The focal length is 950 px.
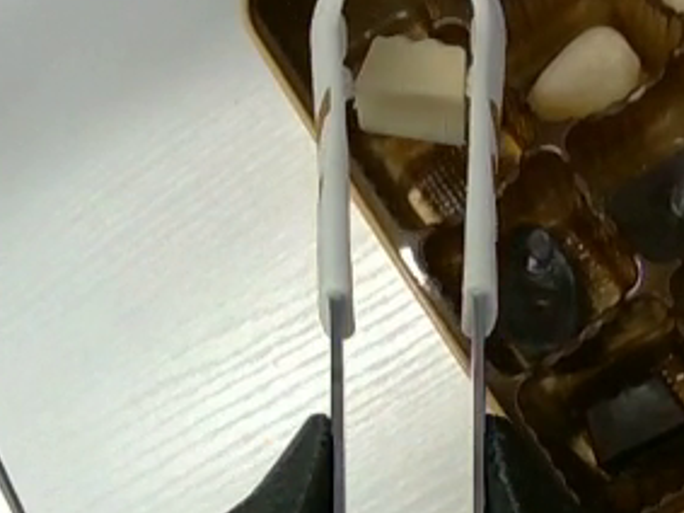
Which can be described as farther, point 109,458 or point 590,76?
point 109,458

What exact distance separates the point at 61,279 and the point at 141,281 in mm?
29

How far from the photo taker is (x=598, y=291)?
23.3 centimetres

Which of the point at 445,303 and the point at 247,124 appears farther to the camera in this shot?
the point at 247,124

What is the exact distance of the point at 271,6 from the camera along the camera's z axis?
0.262 meters

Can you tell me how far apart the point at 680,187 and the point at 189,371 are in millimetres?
158

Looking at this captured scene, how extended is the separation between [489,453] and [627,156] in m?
0.133

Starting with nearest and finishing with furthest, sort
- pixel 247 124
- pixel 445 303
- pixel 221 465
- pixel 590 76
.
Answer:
pixel 445 303 < pixel 590 76 < pixel 221 465 < pixel 247 124

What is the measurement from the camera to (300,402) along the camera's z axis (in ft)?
0.943

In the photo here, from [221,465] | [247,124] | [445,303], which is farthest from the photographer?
[247,124]

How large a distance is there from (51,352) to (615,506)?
0.191 m

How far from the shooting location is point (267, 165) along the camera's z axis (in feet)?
1.011

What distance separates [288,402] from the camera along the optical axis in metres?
0.288

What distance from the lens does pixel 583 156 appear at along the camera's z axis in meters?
0.237

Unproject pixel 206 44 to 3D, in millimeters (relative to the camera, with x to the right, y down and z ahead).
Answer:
(-44, -70, 325)

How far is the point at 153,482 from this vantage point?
0.296 m

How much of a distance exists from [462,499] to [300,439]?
141 mm

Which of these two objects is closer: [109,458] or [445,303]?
[445,303]

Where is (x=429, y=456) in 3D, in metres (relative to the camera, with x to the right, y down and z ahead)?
(0.026, 0.058, 0.272)

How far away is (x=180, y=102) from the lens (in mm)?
323

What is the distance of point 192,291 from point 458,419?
0.095m

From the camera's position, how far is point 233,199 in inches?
12.17

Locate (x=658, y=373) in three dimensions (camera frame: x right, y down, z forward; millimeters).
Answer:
(78, 29, 225)
